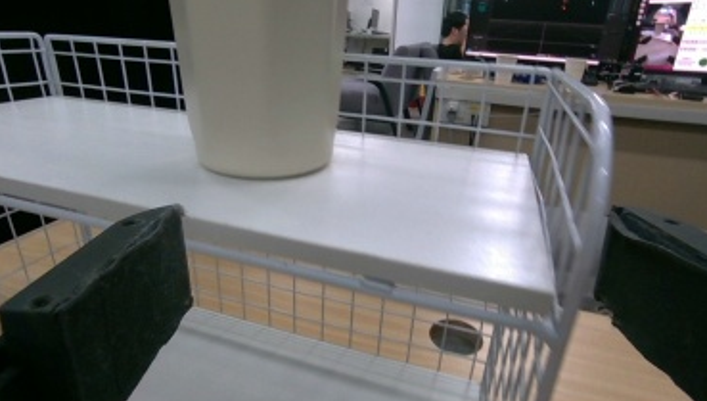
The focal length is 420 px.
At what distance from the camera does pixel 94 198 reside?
16.9cm

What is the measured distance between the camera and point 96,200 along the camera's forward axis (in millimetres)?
169

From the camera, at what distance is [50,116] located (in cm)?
29.8

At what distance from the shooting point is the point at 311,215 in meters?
0.160

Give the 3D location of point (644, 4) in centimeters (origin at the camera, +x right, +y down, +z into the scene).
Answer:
(112.5, -75.5, 157.3)

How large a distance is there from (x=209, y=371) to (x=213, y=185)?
20.4 centimetres

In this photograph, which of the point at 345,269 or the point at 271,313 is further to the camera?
the point at 271,313

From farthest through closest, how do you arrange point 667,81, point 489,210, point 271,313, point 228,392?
point 667,81
point 271,313
point 228,392
point 489,210

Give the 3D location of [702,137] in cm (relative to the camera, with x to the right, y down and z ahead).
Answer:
(110.3, -20.0, 129.6)

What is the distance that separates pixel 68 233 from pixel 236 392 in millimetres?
397

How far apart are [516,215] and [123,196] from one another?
15.9 centimetres

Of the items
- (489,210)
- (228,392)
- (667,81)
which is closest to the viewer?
(489,210)

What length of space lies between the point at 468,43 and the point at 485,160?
70.21 inches

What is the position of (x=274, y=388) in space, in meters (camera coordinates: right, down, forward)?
(-0.058, 0.139, 0.310)

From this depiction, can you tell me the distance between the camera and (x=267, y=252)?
0.147m

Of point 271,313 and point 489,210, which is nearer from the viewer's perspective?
point 489,210

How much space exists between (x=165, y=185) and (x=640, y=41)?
198.1 centimetres

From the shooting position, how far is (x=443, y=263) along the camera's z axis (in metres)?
0.131

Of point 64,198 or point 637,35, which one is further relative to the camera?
point 637,35

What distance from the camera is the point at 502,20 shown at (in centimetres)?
175.1

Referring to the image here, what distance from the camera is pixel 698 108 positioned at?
4.135 feet

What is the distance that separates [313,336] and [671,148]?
1.467 m

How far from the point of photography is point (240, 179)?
193 mm
